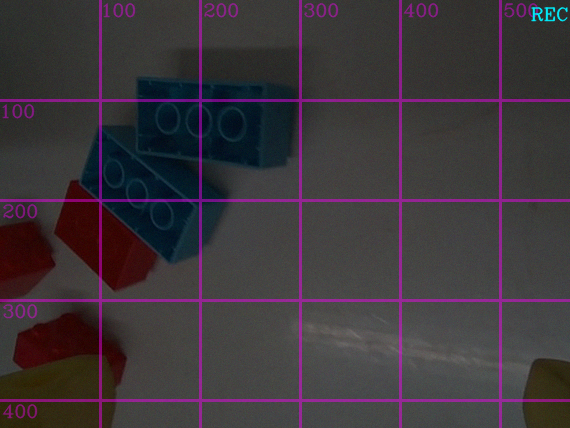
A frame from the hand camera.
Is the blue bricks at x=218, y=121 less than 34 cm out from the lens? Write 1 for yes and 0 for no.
1

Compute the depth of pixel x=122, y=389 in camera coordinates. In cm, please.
Roughly 27.7 cm.

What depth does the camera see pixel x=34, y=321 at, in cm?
Roughly 30.9 cm.

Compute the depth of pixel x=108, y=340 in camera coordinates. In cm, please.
Roughly 27.6 cm.

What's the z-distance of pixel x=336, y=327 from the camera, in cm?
Roughly 20.2 cm.

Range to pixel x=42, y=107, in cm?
Roughly 27.3 cm.

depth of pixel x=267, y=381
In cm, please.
Roughly 22.4 cm.

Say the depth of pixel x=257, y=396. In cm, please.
Roughly 22.8 cm.

